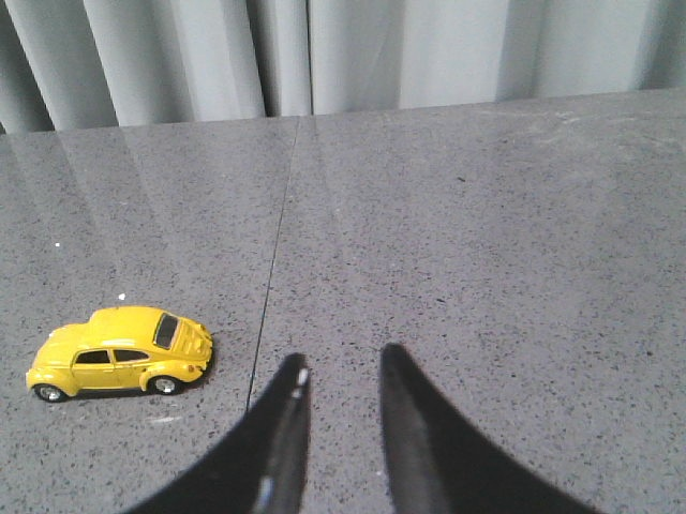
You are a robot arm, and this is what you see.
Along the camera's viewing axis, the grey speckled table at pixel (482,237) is 42.0 cm out.
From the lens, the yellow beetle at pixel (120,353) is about 30.0 cm away.
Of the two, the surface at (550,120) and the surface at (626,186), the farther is the surface at (550,120).
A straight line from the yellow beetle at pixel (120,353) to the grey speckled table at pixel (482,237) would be 27.4 cm long.
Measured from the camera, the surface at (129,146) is 61.3 cm away.
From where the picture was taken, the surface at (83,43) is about 65.1 cm away.
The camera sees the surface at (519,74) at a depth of 65.2 cm.
